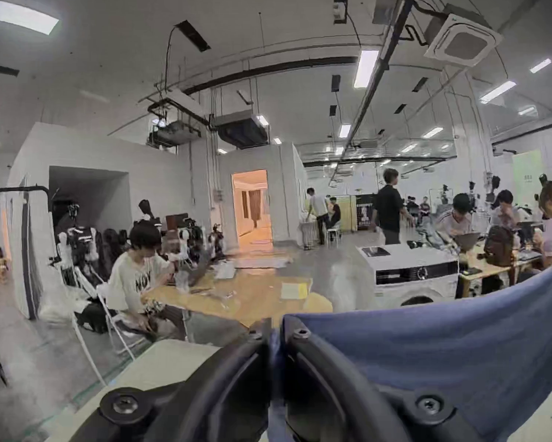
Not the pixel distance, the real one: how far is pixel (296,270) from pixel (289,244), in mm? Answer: ~2094 millimeters
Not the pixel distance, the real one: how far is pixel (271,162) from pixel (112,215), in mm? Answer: ~4462 millimeters
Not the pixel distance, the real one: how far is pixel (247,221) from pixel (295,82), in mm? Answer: ~4695 millimeters
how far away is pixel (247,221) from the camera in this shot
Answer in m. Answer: ~6.494 meters
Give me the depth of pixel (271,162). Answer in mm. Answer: ~5931 millimeters
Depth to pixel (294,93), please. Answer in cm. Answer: ~631.0 centimeters
